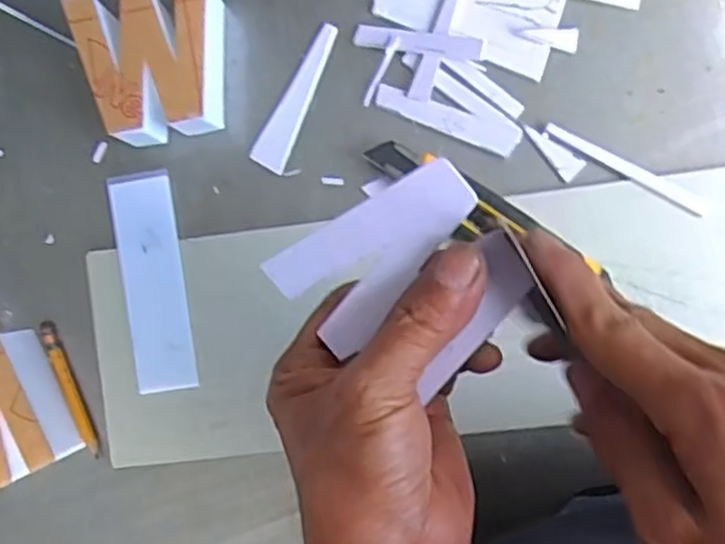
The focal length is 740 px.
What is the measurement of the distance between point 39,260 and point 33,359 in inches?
2.56

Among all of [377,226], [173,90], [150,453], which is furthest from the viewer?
[150,453]

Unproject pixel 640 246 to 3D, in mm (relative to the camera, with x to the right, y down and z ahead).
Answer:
(164, -15, 435)

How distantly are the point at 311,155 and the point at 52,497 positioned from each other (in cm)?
27.5

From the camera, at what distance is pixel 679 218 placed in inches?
16.98

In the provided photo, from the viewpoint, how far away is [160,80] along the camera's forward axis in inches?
16.60

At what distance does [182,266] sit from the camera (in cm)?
46.2

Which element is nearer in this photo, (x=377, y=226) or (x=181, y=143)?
(x=377, y=226)

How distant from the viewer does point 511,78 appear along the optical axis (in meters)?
0.443

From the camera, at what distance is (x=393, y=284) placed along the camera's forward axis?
0.277 metres

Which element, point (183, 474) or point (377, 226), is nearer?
point (377, 226)

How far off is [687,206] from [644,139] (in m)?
0.047

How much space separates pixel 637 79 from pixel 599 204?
0.077m

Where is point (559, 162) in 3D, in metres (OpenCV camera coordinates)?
(0.118, -0.065, 0.440)

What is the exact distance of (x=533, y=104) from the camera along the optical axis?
17.42 inches

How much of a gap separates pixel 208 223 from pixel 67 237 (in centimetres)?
9.3

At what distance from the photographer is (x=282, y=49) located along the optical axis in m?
0.459

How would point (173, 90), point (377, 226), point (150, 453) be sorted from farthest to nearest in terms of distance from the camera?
point (150, 453) → point (173, 90) → point (377, 226)

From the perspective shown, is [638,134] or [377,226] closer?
[377,226]

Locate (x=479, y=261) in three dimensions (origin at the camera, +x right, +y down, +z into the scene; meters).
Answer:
(0.041, -0.004, 0.261)

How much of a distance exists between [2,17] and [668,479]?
1.536ft

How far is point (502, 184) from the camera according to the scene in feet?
1.455

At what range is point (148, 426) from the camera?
1.526 ft
